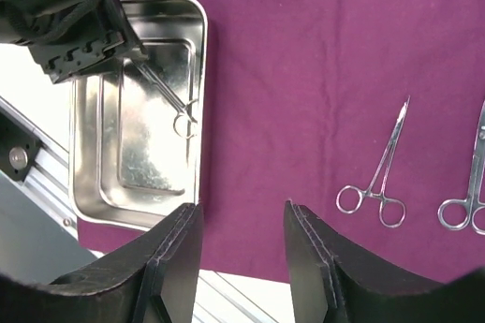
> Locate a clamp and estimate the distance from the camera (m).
column 374, row 182, 0.351 meters
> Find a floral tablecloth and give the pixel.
Not in frame.
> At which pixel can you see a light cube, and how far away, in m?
Light cube not found.
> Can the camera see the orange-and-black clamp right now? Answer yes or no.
No.
